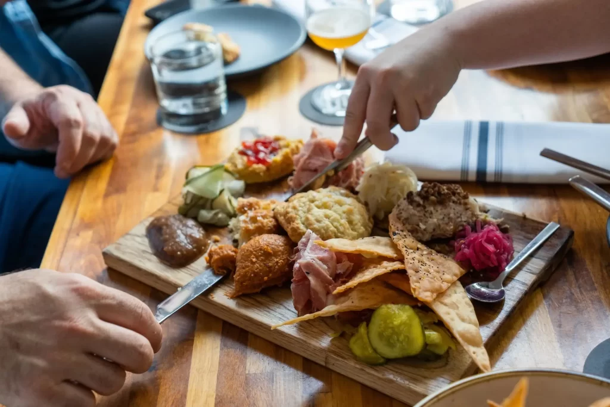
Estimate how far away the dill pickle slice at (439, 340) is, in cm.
62.5
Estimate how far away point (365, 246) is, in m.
0.67
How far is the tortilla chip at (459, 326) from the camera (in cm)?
62.0
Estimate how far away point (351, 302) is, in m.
0.64
